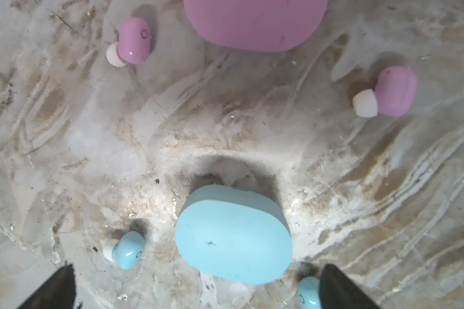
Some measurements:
<question>If the image were flipped top to bottom before planning, on which side, left or right, would the blue earbud @ (308, 285) appear?</question>
<answer>right</answer>
<question>Turn this photo upside down. Is the blue earbud @ (308, 285) then to the left or right of the gripper?</question>
<answer>left</answer>
